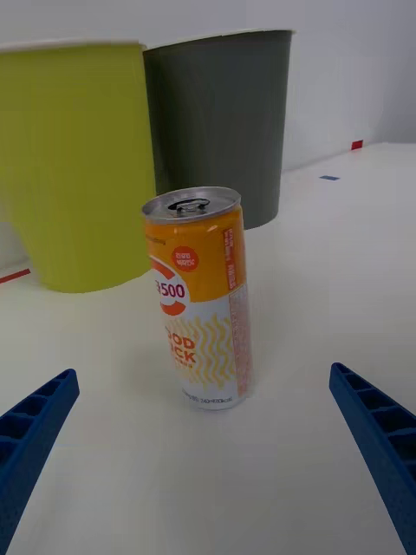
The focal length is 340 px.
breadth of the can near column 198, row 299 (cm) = 4.8
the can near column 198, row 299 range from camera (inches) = 6.9
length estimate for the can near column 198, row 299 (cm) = 13.5
